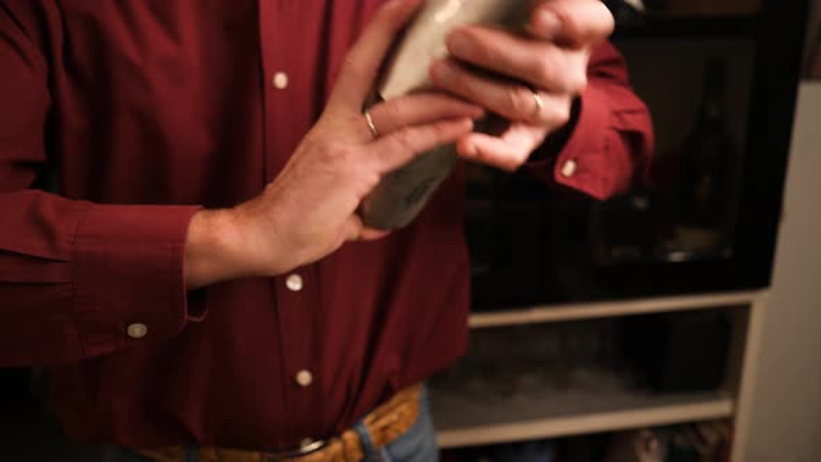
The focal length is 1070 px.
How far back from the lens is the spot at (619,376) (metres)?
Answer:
about 1.47 m
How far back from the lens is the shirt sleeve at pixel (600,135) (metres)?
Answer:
about 0.92 m
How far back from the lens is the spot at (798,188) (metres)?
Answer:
about 1.49 m
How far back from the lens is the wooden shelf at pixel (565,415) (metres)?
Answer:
about 1.38 m
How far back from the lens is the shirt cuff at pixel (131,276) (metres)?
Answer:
about 0.79 m
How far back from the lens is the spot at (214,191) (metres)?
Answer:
about 0.91 m
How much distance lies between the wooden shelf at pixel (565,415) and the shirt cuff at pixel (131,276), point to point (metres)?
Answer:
about 0.75 m
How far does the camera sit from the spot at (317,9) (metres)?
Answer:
about 0.89 m
